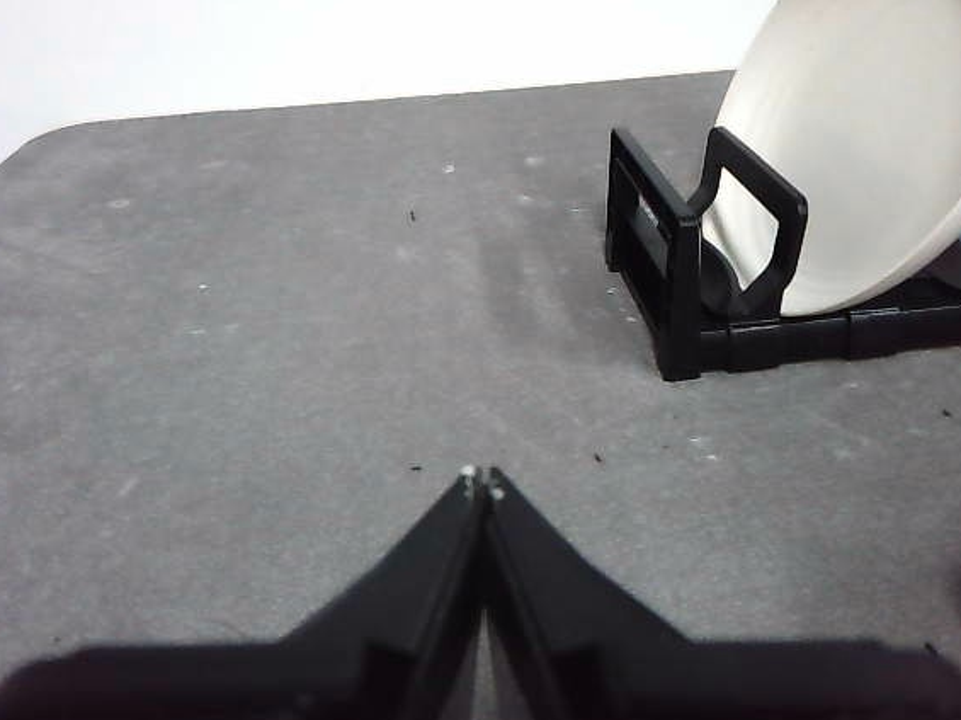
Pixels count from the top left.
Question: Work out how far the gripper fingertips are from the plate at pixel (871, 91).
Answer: About 33.3 cm from the plate at pixel (871, 91).

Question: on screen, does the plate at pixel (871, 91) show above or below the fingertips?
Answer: In the picture, the plate at pixel (871, 91) is above the fingertips.

